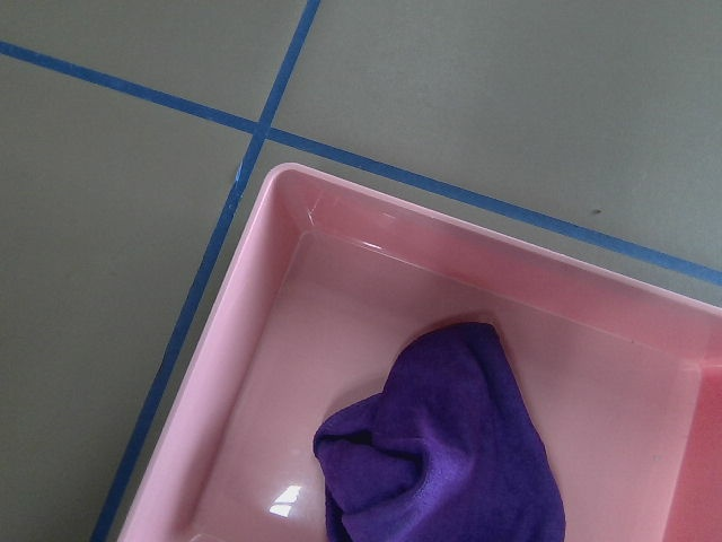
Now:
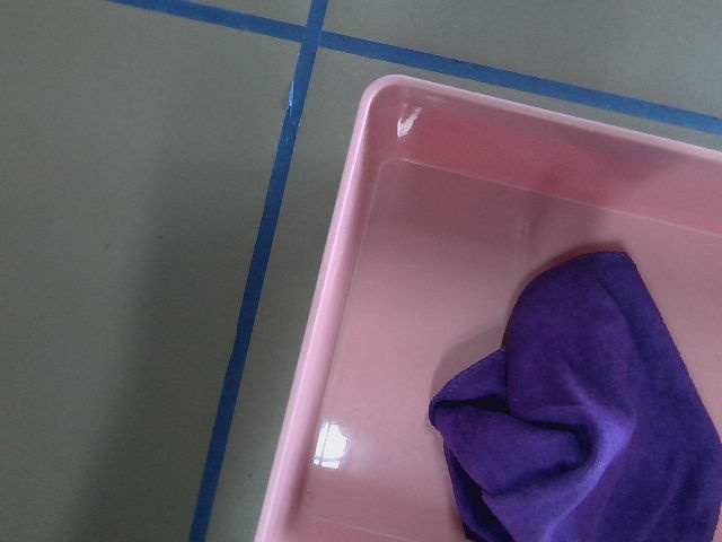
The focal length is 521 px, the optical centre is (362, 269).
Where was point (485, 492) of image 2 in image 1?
[343, 514]
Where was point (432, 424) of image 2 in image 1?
[315, 455]
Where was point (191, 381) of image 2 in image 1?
[117, 397]
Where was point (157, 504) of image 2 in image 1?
[68, 505]
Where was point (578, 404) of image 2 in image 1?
[420, 437]
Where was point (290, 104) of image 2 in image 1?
[236, 179]
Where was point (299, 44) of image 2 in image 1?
[250, 135]
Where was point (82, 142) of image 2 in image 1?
[66, 191]
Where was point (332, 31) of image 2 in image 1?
[278, 128]
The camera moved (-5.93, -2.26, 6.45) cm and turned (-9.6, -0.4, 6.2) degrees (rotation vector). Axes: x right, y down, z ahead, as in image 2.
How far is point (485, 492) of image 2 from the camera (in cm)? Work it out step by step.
In image 1: (343, 514)
Lens distortion: small
Without the rotation = (343, 514) rotated by (9.6, 0.4, -6.2) degrees = (368, 415)
Disparity in x = 368 - 485 = -117 px
Pixels from centre = 368 - 362 = 6 px
Depth = (focal length * move right - pixels from centre * move ahead) / disparity = (521 * (-5.93) - 6 * 6.45) / (-117) = (-3089.53 - 38.7) / (-117) = -3128.23 / (-117) = 26.7 cm
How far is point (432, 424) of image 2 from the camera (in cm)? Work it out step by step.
In image 1: (315, 455)
Lens distortion: small
Without the rotation = (315, 455) rotated by (9.6, 0.4, -6.2) degrees = (336, 365)
Disparity in x = 336 - 432 = -96 px
Pixels from centre = 336 - 362 = -26 px
Depth = (focal length * move right - pixels from centre * move ahead) / disparity = (521 * (-5.93) - (-26) * 6.45) / (-96) = (-3089.53 - (-167.7)) / (-96) = -2921.83 / (-96) = 30.4 cm
